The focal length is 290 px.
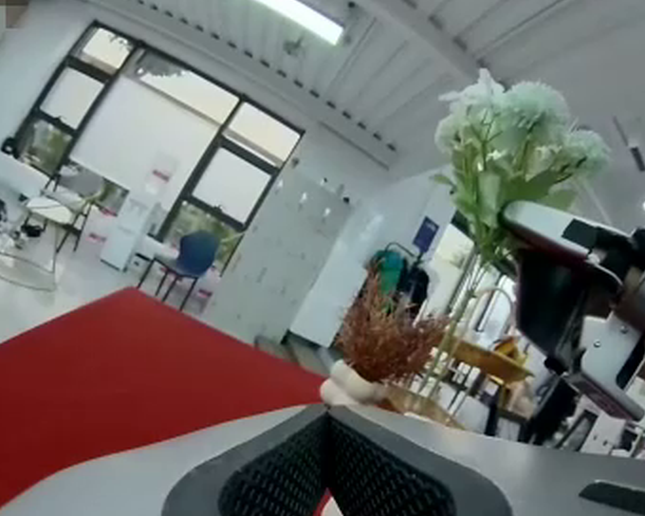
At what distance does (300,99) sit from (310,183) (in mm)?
1185

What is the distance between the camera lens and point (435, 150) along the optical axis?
2975 millimetres

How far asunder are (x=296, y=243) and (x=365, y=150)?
1586mm

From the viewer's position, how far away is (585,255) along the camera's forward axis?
16.2 cm

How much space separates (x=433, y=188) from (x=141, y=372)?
4185 millimetres

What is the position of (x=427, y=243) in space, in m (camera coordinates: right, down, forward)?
(1.474, -0.203, 3.892)

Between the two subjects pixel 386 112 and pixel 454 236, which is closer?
pixel 386 112

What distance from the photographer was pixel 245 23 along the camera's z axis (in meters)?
2.50

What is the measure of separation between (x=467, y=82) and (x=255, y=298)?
267.5 cm

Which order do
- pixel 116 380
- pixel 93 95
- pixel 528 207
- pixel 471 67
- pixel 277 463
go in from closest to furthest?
pixel 277 463 → pixel 528 207 → pixel 116 380 → pixel 471 67 → pixel 93 95

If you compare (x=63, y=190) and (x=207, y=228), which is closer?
(x=63, y=190)

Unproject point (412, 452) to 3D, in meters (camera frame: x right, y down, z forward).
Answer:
(0.025, 0.054, 0.069)

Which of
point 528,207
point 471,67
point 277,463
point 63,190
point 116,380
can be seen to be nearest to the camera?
point 277,463

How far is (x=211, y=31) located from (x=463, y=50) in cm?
286.6

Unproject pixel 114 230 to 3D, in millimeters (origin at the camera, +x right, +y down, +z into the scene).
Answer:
(-2132, -294, 2567)

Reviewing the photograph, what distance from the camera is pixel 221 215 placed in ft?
11.32

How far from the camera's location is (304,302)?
3.19 m

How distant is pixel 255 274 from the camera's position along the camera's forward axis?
288.5 centimetres

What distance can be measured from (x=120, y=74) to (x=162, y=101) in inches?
29.56

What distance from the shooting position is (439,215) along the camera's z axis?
154.91 inches

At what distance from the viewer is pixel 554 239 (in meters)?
0.18

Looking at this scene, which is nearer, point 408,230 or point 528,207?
point 528,207

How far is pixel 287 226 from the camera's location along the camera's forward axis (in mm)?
2955
